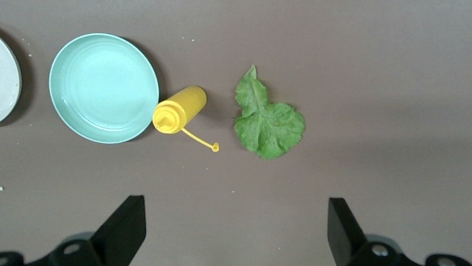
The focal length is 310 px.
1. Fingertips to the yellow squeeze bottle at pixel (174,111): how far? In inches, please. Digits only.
10.9
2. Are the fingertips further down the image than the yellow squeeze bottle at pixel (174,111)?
yes
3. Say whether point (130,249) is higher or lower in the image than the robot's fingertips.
lower
